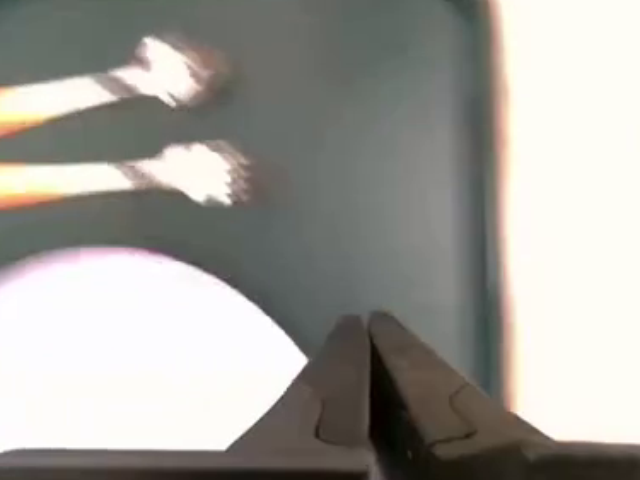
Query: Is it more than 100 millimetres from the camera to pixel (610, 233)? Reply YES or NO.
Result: YES
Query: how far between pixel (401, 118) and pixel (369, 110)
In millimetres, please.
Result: 19
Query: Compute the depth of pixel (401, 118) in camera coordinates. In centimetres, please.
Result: 32
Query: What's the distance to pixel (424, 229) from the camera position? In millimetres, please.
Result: 318
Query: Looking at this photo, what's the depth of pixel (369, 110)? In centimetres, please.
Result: 32
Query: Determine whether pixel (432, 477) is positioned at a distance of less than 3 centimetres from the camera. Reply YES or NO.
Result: NO
